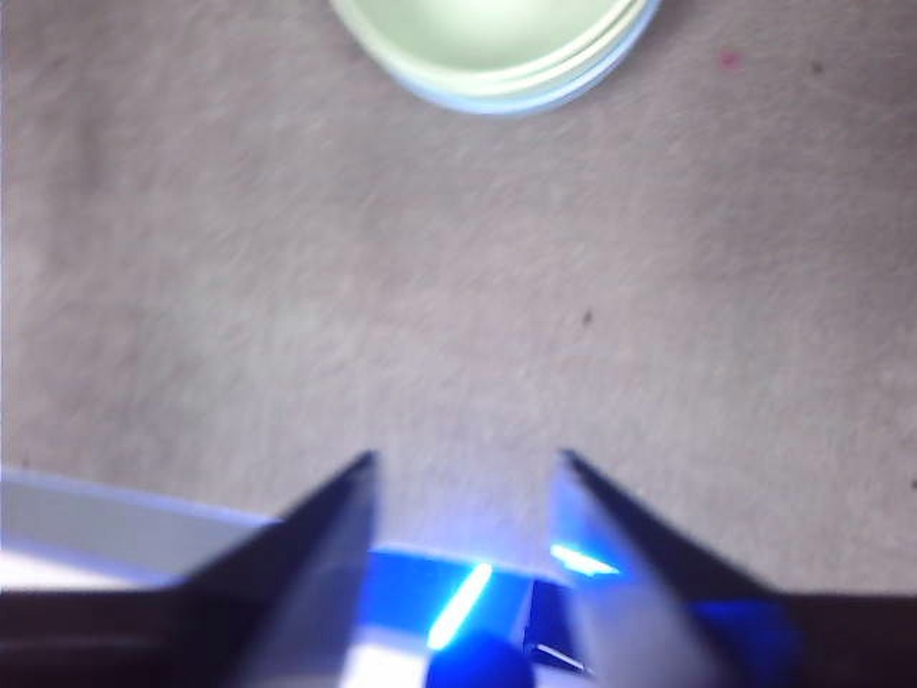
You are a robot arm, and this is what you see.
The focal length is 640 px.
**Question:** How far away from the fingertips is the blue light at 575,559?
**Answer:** 0.038 m

